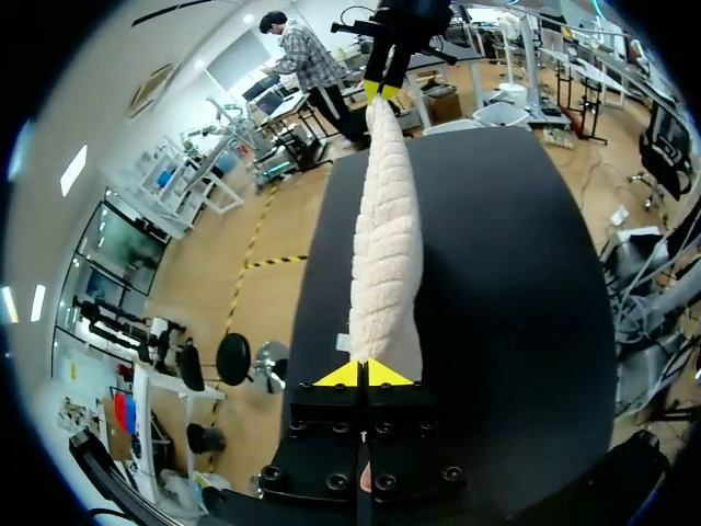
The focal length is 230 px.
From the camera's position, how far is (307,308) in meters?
0.507

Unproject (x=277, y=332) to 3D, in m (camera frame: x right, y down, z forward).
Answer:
(-0.537, 0.403, 1.426)

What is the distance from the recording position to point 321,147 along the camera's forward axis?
2.273m

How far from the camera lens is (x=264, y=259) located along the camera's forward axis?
5.936 ft

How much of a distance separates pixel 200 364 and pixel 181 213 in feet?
7.889

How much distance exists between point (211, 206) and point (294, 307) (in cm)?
199.8

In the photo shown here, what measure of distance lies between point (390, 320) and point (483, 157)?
591 millimetres

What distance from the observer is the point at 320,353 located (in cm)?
44.4

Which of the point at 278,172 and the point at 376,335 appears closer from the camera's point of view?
the point at 376,335

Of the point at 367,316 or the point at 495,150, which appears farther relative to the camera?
the point at 495,150

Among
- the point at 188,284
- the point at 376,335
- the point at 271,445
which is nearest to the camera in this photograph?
the point at 376,335

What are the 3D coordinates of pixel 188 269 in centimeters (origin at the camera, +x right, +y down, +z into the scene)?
(-219.0, -3.0, 240.1)

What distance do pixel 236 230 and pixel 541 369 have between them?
2629mm

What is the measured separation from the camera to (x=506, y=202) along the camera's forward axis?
418mm

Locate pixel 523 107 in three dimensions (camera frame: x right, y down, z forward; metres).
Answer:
(1.396, -1.396, 1.228)

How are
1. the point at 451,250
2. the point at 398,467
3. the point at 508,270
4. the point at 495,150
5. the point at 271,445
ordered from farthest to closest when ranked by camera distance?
the point at 271,445 → the point at 495,150 → the point at 451,250 → the point at 508,270 → the point at 398,467

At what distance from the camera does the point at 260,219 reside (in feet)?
6.925

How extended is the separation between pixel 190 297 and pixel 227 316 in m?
0.907

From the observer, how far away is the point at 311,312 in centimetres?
49.6

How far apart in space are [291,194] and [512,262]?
2076mm

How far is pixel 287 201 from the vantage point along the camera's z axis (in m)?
2.047

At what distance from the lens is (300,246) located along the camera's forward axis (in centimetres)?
169.5

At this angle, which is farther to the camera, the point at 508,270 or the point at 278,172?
the point at 278,172
